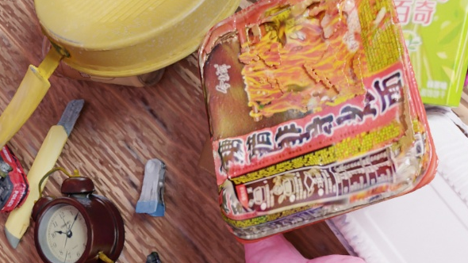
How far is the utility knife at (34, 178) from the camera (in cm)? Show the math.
Opposite edges: (78, 98), (10, 245)
True span across the line of sight ≈ 17.5 cm
Span in pixels = sqrt((78 - 10)^2 + (245 - 98)^2) = 162 px
Focal length ≈ 730 px
Depth = focal length * true span / span in pixels = 730 * 17.5 / 162 = 78.9 cm
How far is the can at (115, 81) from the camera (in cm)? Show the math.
Opposite edges: (41, 51), (158, 81)
True span across the line of sight ≈ 11.9 cm
Span in pixels = sqrt((158 - 41)^2 + (81 - 51)^2) = 121 px
Depth = focal length * true span / span in pixels = 730 * 11.9 / 121 = 71.8 cm
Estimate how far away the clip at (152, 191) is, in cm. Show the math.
Opposite edges: (159, 159), (149, 215)
True span across the line of sight ≈ 5.5 cm
Span in pixels = sqrt((159 - 149)^2 + (215 - 159)^2) = 57 px
Depth = focal length * true span / span in pixels = 730 * 5.5 / 57 = 70.4 cm
